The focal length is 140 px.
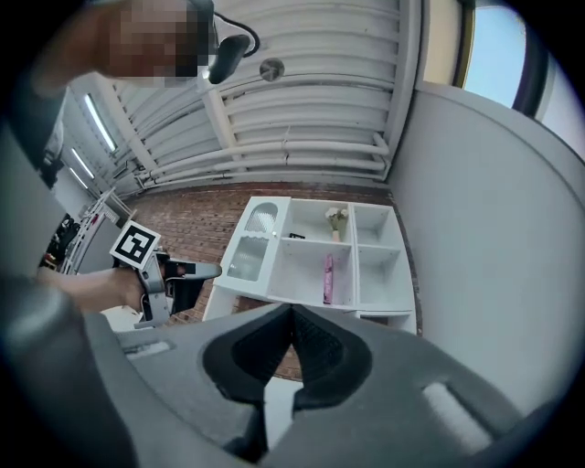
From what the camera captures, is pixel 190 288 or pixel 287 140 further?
pixel 287 140

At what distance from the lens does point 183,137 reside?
5.333ft

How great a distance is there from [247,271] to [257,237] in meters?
0.227

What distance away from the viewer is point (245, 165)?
1.568m

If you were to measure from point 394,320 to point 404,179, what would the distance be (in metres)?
1.324

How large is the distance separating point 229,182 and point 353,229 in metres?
1.866

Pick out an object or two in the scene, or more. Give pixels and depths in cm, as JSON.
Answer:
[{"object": "thin pink book", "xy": [328, 278], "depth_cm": 66.3}, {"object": "white wall shelf", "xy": [377, 273], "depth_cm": 88.8}]

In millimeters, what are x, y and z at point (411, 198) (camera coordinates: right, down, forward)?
(1122, -317, 1056)

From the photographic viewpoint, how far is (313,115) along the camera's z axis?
133.9 centimetres

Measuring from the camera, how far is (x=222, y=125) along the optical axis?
4.508 ft

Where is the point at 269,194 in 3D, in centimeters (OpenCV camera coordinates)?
(-29.6, -46.3, 163.5)

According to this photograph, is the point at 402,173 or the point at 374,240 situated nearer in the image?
the point at 374,240

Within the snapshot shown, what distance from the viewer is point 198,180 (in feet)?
6.170

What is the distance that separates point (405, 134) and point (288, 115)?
1346 mm

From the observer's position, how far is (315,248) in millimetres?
845

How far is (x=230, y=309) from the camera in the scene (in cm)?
86.8

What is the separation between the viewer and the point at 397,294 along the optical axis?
66.9cm

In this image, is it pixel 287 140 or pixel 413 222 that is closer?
pixel 413 222
